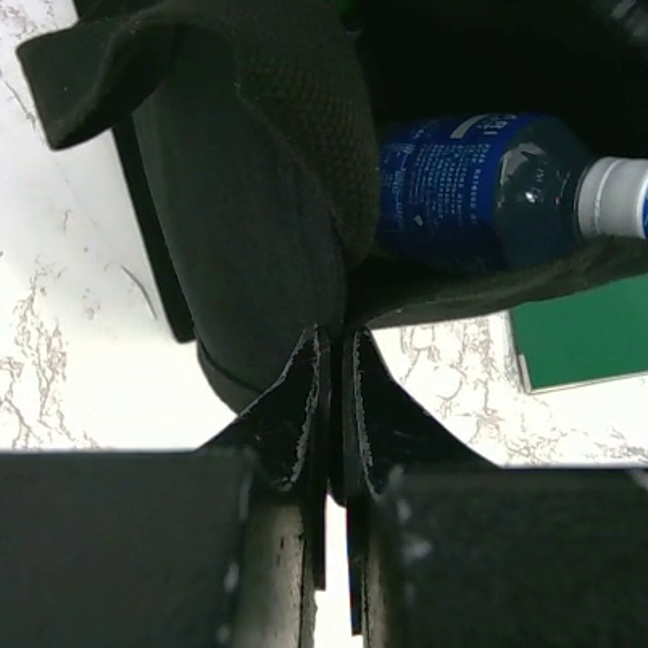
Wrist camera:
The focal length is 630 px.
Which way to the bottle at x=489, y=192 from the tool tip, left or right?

Right

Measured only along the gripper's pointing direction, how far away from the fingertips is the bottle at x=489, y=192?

About 7.7 centimeters

